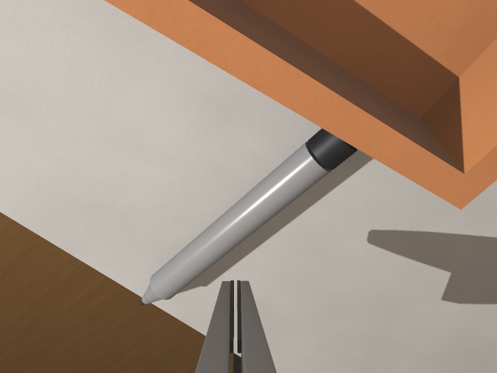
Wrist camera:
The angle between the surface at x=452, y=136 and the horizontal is 90 degrees.
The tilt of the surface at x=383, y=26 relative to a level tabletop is 0 degrees.
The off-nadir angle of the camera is 36 degrees.
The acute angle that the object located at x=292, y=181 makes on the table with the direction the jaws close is 48 degrees.
